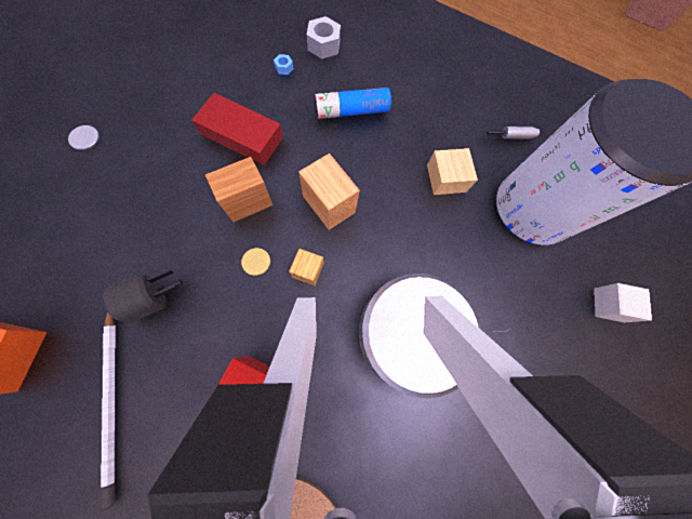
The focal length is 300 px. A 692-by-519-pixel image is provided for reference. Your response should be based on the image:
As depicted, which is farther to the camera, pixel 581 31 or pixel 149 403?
pixel 581 31

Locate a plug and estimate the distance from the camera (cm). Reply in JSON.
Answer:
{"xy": [137, 296], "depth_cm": 20.5}

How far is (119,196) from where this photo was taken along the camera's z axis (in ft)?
0.843

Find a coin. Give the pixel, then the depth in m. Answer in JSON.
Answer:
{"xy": [255, 262], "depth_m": 0.245}

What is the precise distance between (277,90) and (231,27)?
9.7 centimetres

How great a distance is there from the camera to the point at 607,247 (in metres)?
0.269

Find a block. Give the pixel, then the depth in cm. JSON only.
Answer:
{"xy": [306, 267], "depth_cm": 22.8}

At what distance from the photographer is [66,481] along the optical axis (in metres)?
0.198

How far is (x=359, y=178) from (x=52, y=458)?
0.307 m

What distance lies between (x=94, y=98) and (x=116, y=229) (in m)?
0.141

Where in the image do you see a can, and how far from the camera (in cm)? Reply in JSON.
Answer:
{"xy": [403, 336], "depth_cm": 20.3}

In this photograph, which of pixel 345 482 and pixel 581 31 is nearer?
pixel 345 482

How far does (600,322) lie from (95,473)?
397mm

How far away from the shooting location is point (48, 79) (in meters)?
0.286

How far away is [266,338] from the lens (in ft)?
0.757

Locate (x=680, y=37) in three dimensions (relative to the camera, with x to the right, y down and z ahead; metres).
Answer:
(1.600, -1.063, 1.419)

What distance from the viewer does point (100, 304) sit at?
0.758 ft

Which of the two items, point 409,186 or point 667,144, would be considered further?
point 409,186

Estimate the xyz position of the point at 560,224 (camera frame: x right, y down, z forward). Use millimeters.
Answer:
(162, -26, 224)

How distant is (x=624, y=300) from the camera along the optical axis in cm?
23.0

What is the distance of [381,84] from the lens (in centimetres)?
30.7
